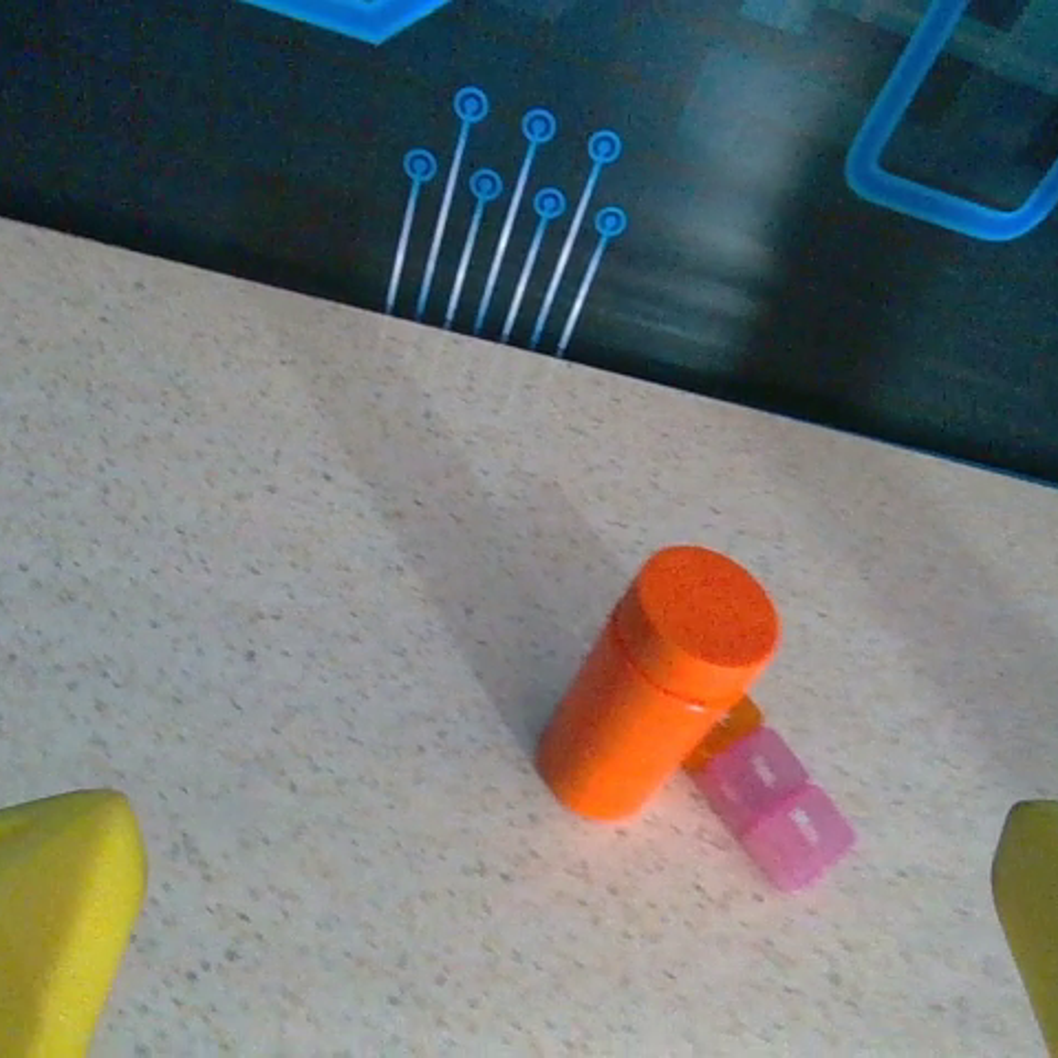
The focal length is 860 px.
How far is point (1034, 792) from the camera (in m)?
0.42
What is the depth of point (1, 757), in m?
0.28
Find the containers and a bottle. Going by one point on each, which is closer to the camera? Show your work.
Containers: pixel (781, 810), depth ≈ 33.9 cm
Bottle: pixel (653, 684), depth ≈ 27.4 cm
Depths: 27.4 < 33.9
Answer: bottle
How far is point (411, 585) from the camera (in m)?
0.39
